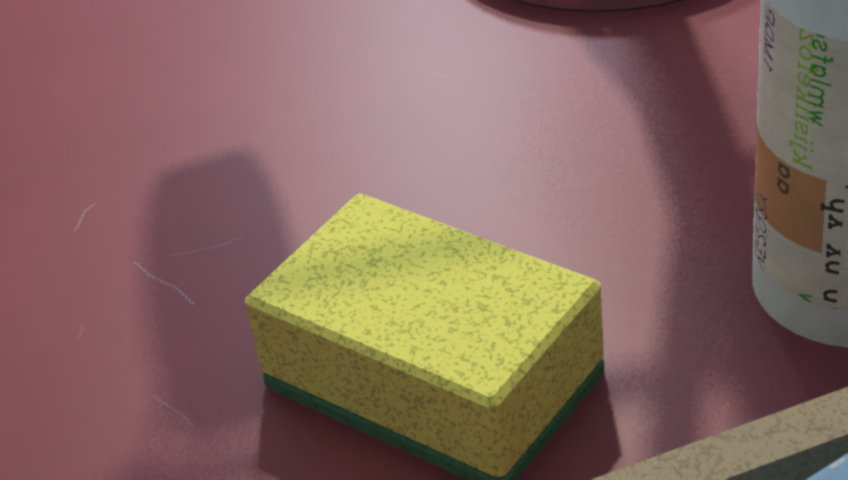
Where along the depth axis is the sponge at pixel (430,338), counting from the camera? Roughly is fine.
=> 46 cm
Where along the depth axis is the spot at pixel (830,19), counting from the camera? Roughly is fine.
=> 43 cm
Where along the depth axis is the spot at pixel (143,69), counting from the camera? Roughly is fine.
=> 65 cm
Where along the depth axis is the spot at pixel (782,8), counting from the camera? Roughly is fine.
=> 44 cm
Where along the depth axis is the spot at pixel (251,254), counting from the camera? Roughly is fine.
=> 56 cm
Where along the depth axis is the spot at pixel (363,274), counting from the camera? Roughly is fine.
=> 49 cm
